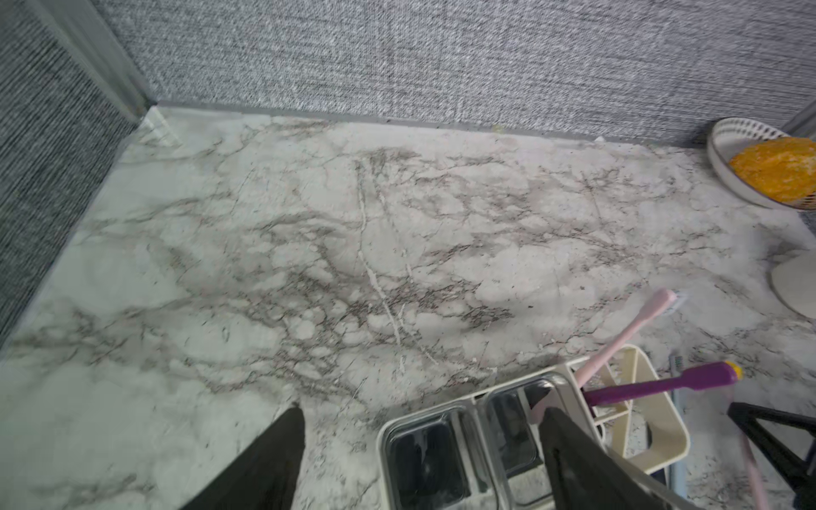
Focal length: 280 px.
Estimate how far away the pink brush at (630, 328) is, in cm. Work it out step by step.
Real span ≈ 9.4 cm
Endpoints: (574, 377), (675, 291)
Span in pixels = sqrt((675 - 574)^2 + (377 - 291)^2) = 133 px
Depth = focal length * real span / span in pixels = 280 * 9.4 / 133 = 19.8 cm
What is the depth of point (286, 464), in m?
0.084
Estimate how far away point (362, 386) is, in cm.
30.6
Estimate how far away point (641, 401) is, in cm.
22.8
